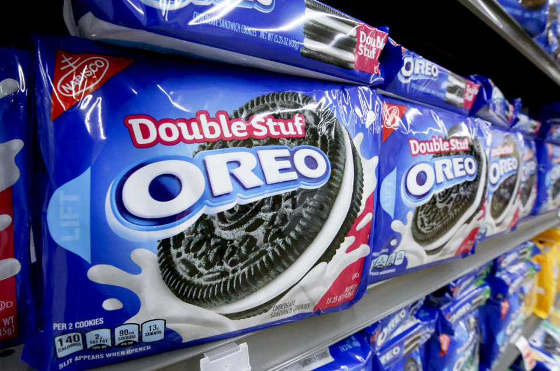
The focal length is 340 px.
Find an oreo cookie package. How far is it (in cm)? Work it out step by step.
Position in the image: (427, 187)
Edge pixels: (413, 267), (441, 110)
Apparent size = sqrt((441 - 413)^2 + (267 - 110)^2) = 159 px
True size ≈ 16.0 cm
Distance from the camera = focal length * true size / apparent size = 340 * 16.0 / 159 = 34.2 cm
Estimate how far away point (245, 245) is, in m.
0.23
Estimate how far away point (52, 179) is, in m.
0.18
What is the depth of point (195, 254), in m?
0.21
